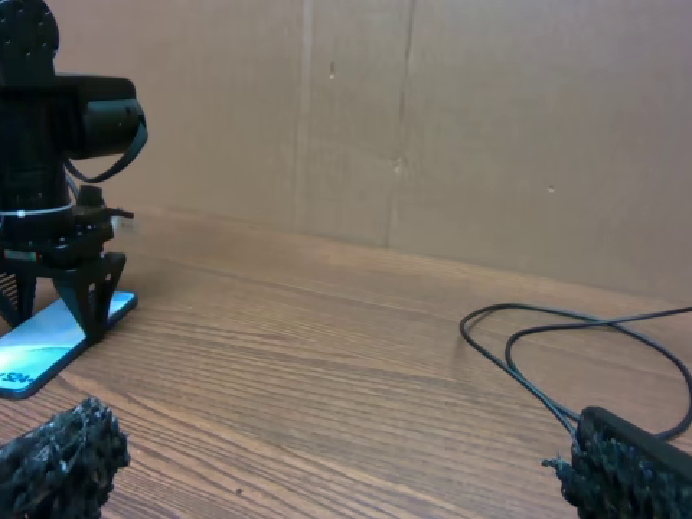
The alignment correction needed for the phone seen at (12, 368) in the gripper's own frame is 10.6 inches left and 6.4 inches down.
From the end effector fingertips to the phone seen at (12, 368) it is 15.3 inches.
